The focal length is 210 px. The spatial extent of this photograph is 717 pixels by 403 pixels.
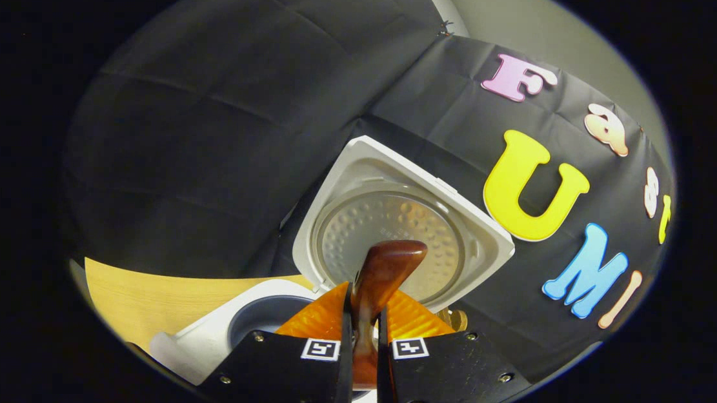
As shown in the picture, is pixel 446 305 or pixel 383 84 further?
pixel 383 84

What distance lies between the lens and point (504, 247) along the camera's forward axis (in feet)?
0.59

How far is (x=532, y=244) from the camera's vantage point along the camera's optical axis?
44.0 centimetres

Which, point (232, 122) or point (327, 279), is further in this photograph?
point (232, 122)

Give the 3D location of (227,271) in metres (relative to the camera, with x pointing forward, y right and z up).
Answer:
(0.788, -0.623, -0.381)

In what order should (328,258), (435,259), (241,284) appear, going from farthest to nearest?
1. (241,284)
2. (328,258)
3. (435,259)

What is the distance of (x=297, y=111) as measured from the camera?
688mm

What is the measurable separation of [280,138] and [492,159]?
730 millimetres

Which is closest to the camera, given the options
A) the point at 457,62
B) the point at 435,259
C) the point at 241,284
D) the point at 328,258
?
the point at 435,259

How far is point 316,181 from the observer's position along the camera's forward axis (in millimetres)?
688

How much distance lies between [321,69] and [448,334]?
3.034 feet

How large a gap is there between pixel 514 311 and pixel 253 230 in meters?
0.97

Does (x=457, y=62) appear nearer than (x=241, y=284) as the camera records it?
No

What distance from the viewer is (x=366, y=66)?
656mm

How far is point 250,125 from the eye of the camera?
0.65 m

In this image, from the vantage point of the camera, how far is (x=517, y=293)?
1.409 feet

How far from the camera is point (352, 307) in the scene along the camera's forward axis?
10.3 centimetres

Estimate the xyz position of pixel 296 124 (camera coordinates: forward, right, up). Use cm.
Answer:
(68.6, -22.8, 31.9)

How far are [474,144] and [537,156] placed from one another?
225 mm

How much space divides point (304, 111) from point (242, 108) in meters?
0.24

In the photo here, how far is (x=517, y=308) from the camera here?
0.41 meters

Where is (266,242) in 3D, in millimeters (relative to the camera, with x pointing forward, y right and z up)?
(718, -349, -175)

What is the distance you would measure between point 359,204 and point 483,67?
0.84m
